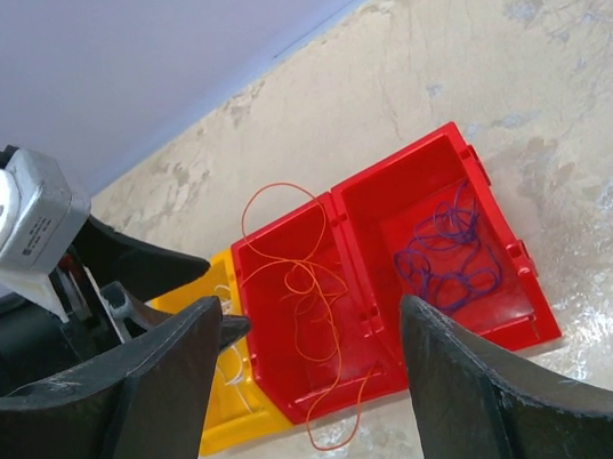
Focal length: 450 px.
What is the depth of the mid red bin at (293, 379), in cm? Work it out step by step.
Actual span: about 18.0 cm
Edges: (266, 227), (345, 406)
Apparent span = sqrt((345 - 266)^2 + (406 - 227)^2) = 196 px
Depth = focal length * actual span / apparent span = 450 * 18.0 / 196 = 41.3 cm
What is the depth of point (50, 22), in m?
0.544
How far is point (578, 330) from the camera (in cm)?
34.1
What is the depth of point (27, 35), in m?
0.553
